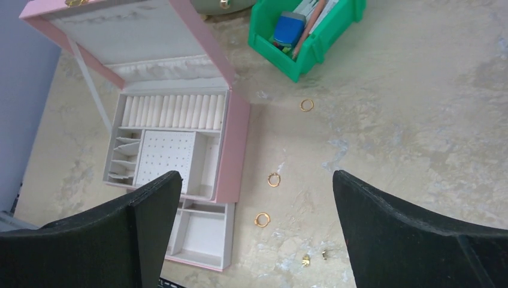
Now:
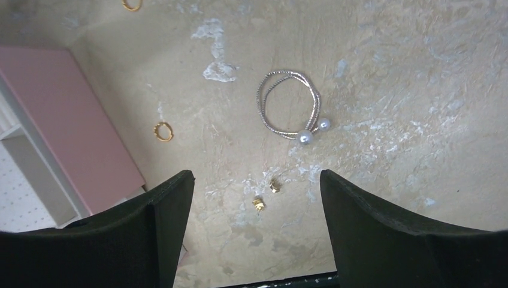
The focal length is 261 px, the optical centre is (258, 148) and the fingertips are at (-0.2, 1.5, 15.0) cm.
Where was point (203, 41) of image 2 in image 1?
[333, 147]
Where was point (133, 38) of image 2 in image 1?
[292, 122]
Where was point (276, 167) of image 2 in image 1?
[332, 243]
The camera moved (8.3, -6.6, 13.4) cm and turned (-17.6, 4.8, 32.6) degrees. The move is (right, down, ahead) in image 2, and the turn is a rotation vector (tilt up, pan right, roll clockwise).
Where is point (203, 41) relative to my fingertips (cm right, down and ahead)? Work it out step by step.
In image 1: (333, 147)
Lens distortion: small
Corrected for the turn = (333, 147) rotated by (17.6, -4.8, -32.6) degrees = (279, 32)
Shift in x = 279 - 203 = 76 px
Pixels from centre = 279 - 258 = 21 px
Depth = (focal length * move right - pixels from centre * move ahead) / shift = (261 * 8.3 - 21 * 13.4) / 76 = (2166.3 - 281.4) / 76 = 1884.9 / 76 = 24.8 cm
Right of the camera = (x - centre x) * depth / focal length = (203 - 258) * 24.8 / 261 = -5.2 cm
Down from the camera = (y - centre y) * depth / focal length = (41 - 148) * 24.8 / 261 = -10.2 cm
From the fingertips = (right, down, depth) - fingertips = (-5.2, -10.2, 24.8) - (-0.2, 1.5, 15.0) = (-5.0, -11.7, 9.8) cm
Would closing now pinch that exact spot? no
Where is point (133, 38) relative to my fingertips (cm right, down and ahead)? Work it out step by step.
In image 1: (292, 122)
Lens distortion: small
Corrected for the turn = (292, 122) rotated by (17.6, -4.8, -32.6) degrees = (228, 31)
Shift in x = 228 - 133 = 95 px
Pixels from centre = 228 - 258 = -30 px
Depth = (focal length * move right - pixels from centre * move ahead) / shift = (261 * 8.3 - (-30) * 13.4) / 95 = (2166.3 - (-402)) / 95 = 2568.3 / 95 = 27.0 cm
Right of the camera: about -13.2 cm
Down from the camera: about -11.6 cm
From the fingertips = (right, down, depth) - fingertips = (-13.2, -11.6, 27.0) - (-0.2, 1.5, 15.0) = (-13.0, -13.1, 12.0) cm
Would closing now pinch that exact spot? no
